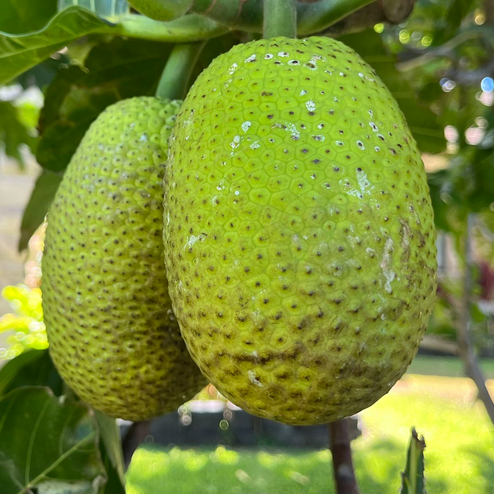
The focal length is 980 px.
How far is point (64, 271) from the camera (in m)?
0.543
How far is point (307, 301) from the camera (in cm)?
44.1
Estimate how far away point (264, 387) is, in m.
0.453
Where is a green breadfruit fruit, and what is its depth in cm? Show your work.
Position in the image: (297, 231)
Edges: (278, 38), (317, 421)
Size in the image = sqrt((317 - 278)^2 + (421 - 38)^2) = 385 px
Actual size ≈ 17.9 cm
Distance from the camera = focal length * actual size / size in the image = 980 * 17.9 / 385 = 45.6 cm
